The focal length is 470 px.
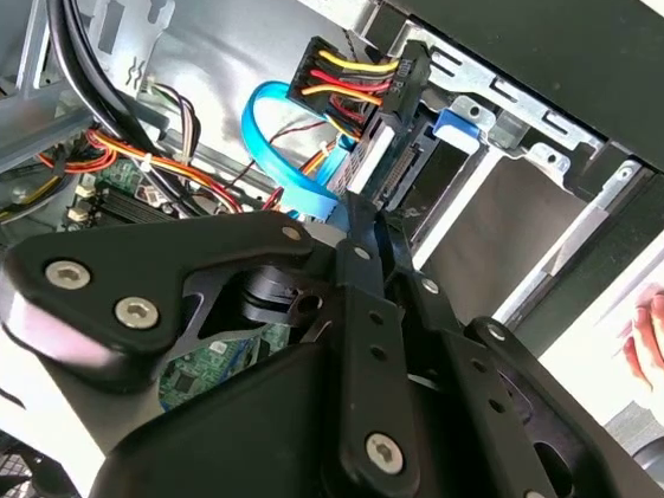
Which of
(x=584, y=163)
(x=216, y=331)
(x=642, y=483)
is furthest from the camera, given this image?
(x=584, y=163)

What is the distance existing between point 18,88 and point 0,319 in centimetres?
18.1

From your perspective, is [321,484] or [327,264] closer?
[321,484]

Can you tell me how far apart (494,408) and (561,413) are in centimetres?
2.3

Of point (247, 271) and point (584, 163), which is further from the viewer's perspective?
point (584, 163)

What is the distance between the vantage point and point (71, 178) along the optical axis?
323 mm

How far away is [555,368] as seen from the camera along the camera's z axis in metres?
0.430

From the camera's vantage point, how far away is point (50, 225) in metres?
0.359

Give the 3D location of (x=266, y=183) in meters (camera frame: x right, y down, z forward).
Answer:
(-0.048, -0.048, 0.346)

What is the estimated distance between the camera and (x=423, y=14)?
0.142 m

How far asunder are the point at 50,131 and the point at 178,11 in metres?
0.112

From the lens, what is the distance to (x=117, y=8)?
241 millimetres

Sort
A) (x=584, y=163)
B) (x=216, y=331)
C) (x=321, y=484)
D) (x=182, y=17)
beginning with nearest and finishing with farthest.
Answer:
1. (x=321, y=484)
2. (x=216, y=331)
3. (x=584, y=163)
4. (x=182, y=17)

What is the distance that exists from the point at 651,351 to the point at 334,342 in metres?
0.399

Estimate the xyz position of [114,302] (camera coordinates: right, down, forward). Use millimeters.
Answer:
(-33, 8, 71)

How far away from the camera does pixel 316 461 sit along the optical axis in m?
0.067

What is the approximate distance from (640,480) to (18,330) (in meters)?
0.109

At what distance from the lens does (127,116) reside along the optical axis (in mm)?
231

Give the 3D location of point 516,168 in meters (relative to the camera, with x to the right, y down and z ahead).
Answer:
(0.109, -0.048, 0.278)

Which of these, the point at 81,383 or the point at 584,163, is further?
the point at 584,163

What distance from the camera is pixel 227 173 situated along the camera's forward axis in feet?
1.125

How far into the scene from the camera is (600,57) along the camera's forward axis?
14.7 centimetres

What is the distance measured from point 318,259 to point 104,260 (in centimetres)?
5.4
